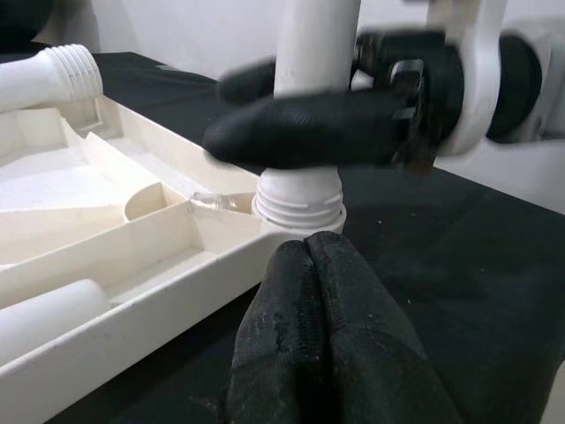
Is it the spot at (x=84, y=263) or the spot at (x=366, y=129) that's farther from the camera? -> the spot at (x=84, y=263)
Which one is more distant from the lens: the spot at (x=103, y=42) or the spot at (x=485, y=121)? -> the spot at (x=103, y=42)
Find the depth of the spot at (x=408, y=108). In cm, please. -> 13.8 cm
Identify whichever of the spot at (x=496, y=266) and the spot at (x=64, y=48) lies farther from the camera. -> the spot at (x=64, y=48)
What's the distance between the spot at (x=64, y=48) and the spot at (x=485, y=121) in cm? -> 40.2 cm
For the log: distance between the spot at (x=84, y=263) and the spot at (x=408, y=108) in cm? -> 17.2 cm
